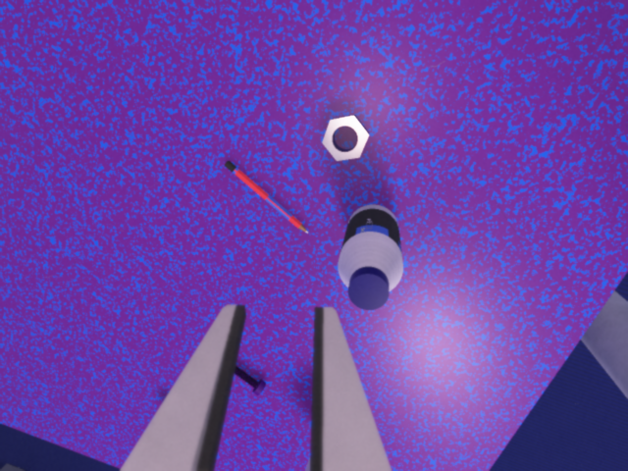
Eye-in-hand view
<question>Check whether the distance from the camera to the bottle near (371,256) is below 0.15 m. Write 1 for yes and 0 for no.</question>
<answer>0</answer>
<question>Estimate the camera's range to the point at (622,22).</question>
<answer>About 0.319 m.</answer>
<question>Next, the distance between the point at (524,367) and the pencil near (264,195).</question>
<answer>About 0.350 m.</answer>
